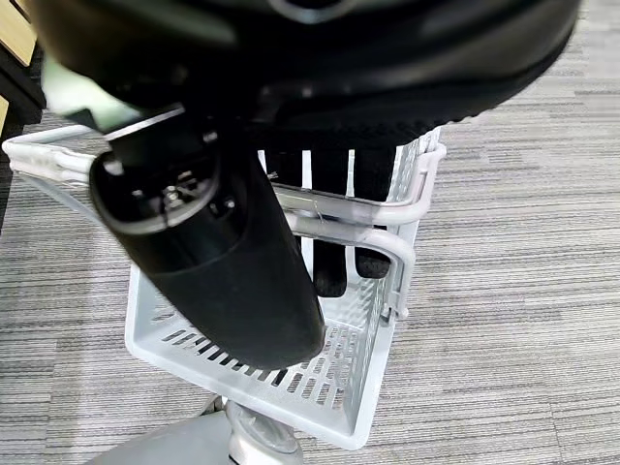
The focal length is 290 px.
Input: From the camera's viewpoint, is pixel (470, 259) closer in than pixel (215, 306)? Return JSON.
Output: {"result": false}
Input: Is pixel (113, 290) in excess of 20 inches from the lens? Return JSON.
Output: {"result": true}
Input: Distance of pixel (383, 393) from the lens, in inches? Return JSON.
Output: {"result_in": 22.7}
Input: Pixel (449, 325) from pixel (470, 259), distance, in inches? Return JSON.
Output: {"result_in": 6.1}
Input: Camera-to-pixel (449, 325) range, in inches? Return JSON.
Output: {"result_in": 24.3}
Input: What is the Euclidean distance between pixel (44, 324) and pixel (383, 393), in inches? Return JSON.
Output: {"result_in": 27.7}
